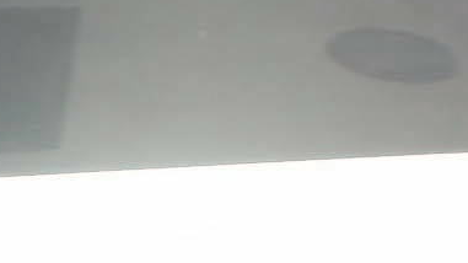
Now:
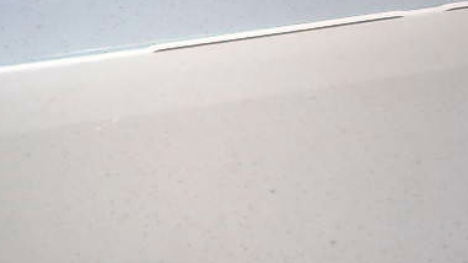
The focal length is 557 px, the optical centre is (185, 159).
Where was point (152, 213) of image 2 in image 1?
out of view
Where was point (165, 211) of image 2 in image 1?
out of view
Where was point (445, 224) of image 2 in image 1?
out of view
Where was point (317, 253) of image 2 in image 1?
out of view
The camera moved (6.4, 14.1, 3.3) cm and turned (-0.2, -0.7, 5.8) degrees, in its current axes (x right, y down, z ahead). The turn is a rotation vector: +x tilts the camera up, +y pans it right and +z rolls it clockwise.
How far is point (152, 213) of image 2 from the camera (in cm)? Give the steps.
Same point in image 1: out of view, so can't triangulate
Depth by eye ≈ 26.1 cm
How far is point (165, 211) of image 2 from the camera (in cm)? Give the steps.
Same point in image 1: out of view, so can't triangulate
Depth by eye ≈ 26.0 cm
